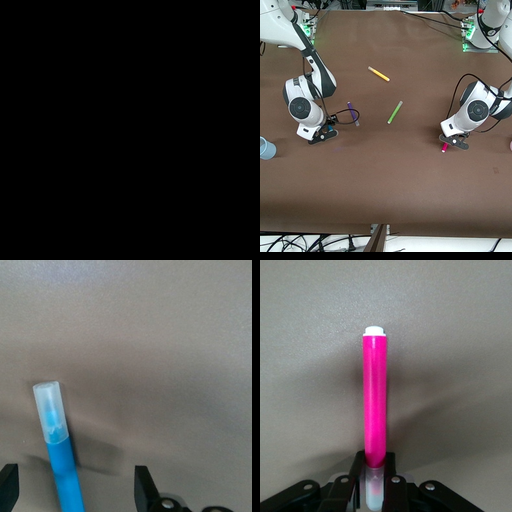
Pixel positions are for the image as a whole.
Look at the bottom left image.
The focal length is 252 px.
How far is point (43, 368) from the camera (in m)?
0.15
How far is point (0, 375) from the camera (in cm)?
15.2
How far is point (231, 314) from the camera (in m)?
0.14
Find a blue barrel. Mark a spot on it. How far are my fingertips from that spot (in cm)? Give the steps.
Where the fingertips would meet: at (78, 475), depth ≈ 16.4 cm
Blue barrel: at (64, 474), depth ≈ 15.7 cm
Forward = object depth - fingertip depth = 15.7 - 16.4 = -0.7 cm
Right of the fingertips ≈ -0.9 cm
Down from the fingertips ≈ -0.3 cm
Total distance = √(forward² + right² + down²) = √((-0.7)² + (-0.9)² + (-0.3)²) = 1.2 cm
